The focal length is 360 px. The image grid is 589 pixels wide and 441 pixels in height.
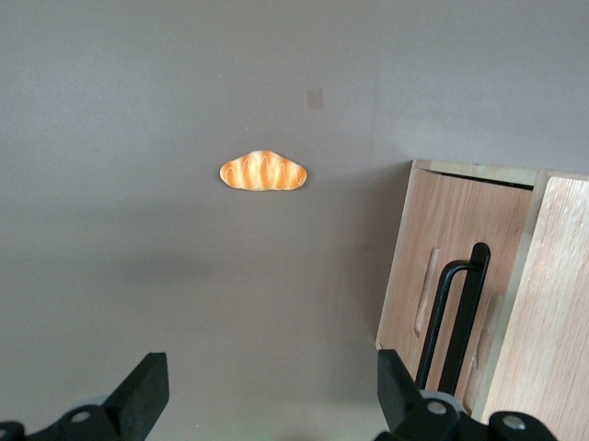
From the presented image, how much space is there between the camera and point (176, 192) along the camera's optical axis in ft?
1.938

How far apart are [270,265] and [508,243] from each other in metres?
0.390

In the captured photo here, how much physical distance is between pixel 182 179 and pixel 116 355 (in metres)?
0.351

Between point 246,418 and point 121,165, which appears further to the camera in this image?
point 246,418

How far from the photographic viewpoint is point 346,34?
0.542m

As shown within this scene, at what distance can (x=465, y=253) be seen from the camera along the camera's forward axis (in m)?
0.378

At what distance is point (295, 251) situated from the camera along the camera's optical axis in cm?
61.1

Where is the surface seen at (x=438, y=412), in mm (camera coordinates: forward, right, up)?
(99, 39, -52)

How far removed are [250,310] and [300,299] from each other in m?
0.090

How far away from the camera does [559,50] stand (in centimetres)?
54.7

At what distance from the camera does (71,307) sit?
632mm

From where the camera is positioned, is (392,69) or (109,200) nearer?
(392,69)

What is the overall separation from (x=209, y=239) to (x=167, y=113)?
0.214m

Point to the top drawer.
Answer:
(455, 276)

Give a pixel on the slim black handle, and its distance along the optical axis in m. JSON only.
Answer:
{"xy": [461, 317], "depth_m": 0.363}

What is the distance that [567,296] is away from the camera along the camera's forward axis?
280 millimetres

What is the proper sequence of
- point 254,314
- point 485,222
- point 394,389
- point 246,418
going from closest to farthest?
point 394,389 → point 485,222 → point 254,314 → point 246,418

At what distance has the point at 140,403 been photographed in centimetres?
12.1

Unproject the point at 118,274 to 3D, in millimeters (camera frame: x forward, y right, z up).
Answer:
(619, -312, -84)
